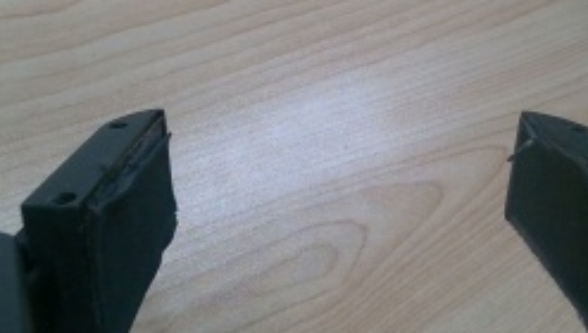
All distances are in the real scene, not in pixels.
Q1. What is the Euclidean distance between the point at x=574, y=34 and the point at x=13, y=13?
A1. approx 25.1 centimeters

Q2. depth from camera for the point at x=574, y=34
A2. 25.7 centimeters from the camera.

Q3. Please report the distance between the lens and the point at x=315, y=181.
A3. Around 17.1 centimeters.

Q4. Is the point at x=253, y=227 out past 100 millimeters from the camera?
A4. yep

